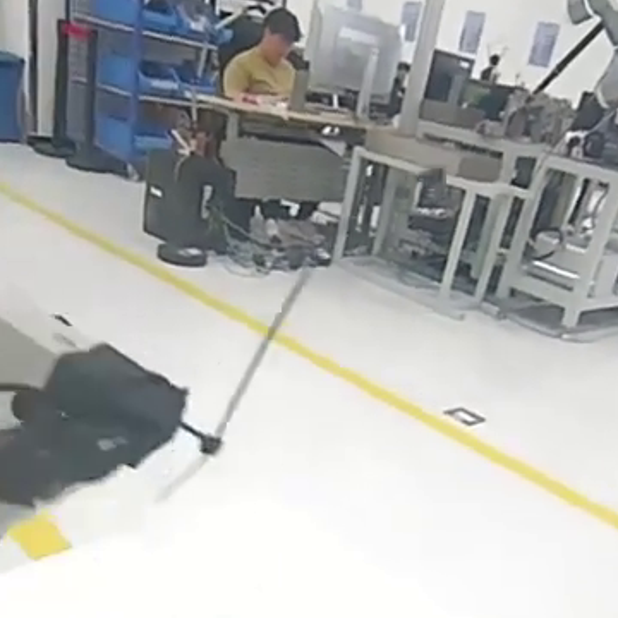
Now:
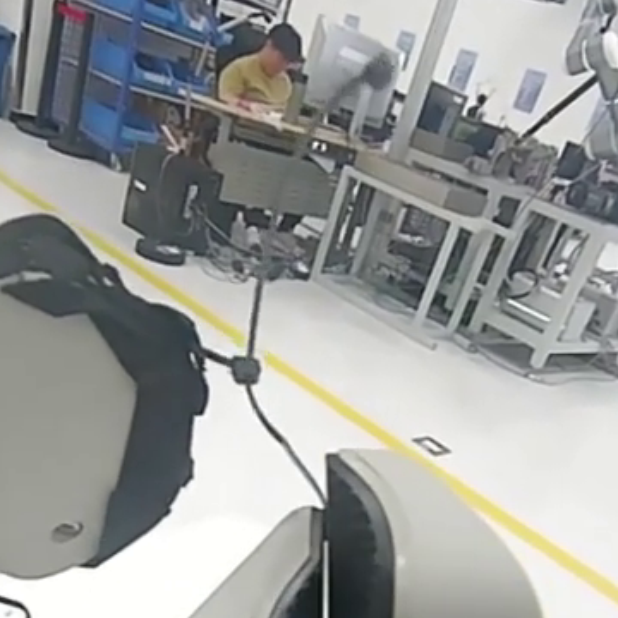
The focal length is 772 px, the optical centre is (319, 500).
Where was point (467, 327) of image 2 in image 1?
[494, 293]
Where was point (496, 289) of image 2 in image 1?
[521, 252]
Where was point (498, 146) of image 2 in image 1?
[510, 106]
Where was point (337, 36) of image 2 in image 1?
[335, 18]
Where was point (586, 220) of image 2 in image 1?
[607, 171]
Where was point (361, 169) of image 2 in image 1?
[371, 147]
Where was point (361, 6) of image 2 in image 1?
out of view
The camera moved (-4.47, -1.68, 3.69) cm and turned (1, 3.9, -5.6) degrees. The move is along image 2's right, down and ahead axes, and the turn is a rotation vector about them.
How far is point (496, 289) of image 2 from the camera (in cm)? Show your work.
In image 1: (521, 252)
Lens distortion: small
With the camera's turn undone = (521, 252) rotated by (-1, -3.9, 5.6) degrees = (487, 289)
Parallax in x = 487 - 496 = -9 px, too small to triangulate
Depth ≈ 395.6 cm
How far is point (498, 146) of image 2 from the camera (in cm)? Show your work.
In image 1: (510, 106)
Lens distortion: small
With the camera's turn undone = (510, 106) rotated by (-1, -3.9, 5.6) degrees = (490, 146)
Parallax in x = 490 - 498 = -8 px, too small to triangulate
Depth ≈ 406.7 cm
